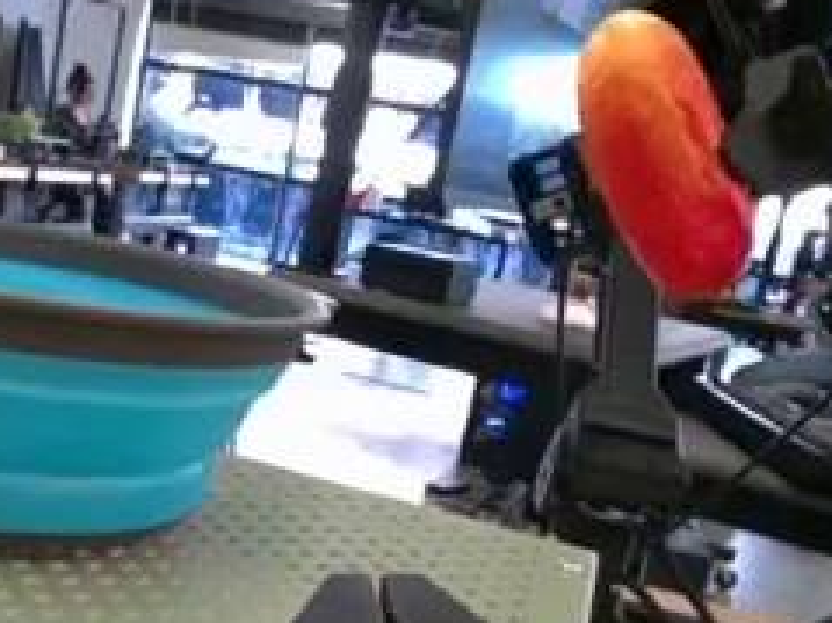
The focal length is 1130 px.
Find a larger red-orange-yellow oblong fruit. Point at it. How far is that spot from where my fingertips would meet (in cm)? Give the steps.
Where the fingertips would meet: pixel (371, 612), depth ≈ 11.0 cm
Larger red-orange-yellow oblong fruit: pixel (680, 207), depth ≈ 43.5 cm
Forward = object depth − fingertip depth = 43.5 − 11.0 = 32.5 cm
Right of the fingertips ≈ 15.0 cm
Down from the fingertips ≈ -10.0 cm
Total distance = √(forward² + right² + down²) = √(32.5² + 15.0² + (-10.0)²) = 37.2 cm
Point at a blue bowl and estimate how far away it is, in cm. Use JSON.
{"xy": [22, 367], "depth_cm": 28.7}
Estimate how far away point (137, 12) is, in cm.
513.8
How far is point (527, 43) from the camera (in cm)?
126.7
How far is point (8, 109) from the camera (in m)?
5.078
